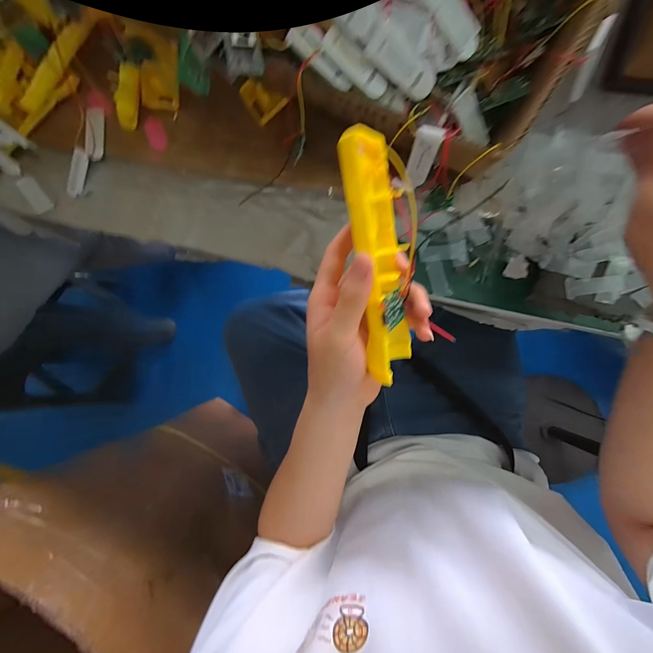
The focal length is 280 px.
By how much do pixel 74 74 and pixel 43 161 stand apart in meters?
0.12

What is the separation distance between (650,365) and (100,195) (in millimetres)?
589

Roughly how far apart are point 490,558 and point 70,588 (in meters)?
0.47

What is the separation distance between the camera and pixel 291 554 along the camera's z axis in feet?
0.92

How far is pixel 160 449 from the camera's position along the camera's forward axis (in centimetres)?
60.5

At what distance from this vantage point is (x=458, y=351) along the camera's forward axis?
46.0cm

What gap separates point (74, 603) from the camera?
0.33m

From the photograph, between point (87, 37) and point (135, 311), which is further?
point (135, 311)

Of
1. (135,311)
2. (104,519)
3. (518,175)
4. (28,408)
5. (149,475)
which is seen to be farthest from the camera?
(135,311)

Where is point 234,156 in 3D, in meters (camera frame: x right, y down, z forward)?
(-0.113, -0.208, 0.344)

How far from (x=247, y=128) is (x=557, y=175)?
339 millimetres

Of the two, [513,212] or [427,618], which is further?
[513,212]

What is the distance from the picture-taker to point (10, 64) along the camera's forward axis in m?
0.32

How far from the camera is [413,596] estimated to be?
0.21 metres

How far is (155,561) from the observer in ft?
1.39

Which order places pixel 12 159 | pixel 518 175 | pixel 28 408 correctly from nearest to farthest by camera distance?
pixel 518 175
pixel 12 159
pixel 28 408

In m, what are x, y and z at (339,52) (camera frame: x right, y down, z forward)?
(0.010, -0.210, 0.216)

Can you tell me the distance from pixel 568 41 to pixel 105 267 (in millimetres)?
1351

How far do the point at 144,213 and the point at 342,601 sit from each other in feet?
1.46

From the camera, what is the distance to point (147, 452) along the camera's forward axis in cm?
57.7

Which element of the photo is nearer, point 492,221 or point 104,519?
point 492,221

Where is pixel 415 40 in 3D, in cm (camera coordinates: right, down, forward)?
(6.7, -21.5, 21.2)

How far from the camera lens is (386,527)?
286 millimetres
